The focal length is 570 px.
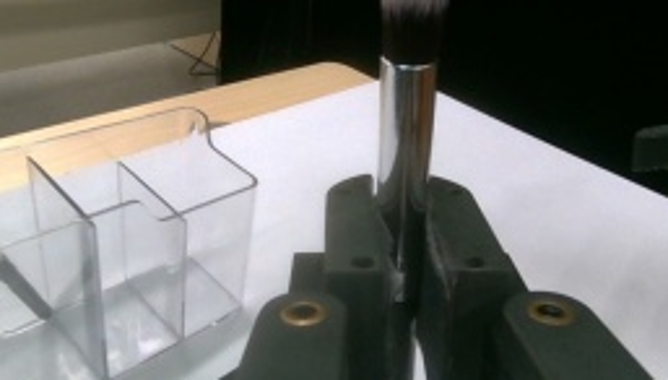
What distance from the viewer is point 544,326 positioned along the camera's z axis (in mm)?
68

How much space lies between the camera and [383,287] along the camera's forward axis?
0.077 metres

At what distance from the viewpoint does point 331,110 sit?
1.827ft

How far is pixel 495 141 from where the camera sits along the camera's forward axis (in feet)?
1.840

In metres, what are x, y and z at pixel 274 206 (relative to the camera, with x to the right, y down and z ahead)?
(-0.043, 0.012, 0.409)

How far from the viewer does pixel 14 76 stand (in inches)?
74.63

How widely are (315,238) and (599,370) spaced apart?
1.079 feet

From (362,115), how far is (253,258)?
0.247 metres

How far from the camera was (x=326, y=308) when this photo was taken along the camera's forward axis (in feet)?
0.234

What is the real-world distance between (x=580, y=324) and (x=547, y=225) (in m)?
0.406

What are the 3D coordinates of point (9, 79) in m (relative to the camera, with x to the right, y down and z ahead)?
(-1.082, -0.368, 1.881)

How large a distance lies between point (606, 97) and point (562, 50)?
4.71 inches

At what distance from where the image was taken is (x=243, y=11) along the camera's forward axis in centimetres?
144.4

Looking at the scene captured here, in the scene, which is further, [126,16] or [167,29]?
[167,29]

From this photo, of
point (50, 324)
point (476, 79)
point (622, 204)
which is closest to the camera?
point (50, 324)

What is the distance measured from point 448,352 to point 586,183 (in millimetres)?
490

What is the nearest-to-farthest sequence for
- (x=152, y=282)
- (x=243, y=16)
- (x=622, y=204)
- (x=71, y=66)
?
(x=152, y=282)
(x=622, y=204)
(x=243, y=16)
(x=71, y=66)

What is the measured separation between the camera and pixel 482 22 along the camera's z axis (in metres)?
1.157

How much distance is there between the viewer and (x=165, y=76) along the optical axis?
209.8 centimetres

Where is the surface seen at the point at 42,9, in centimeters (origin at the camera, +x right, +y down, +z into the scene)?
(-74.7, -46.4, 144.7)

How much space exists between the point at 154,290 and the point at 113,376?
4.9 centimetres

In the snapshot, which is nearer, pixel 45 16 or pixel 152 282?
pixel 152 282
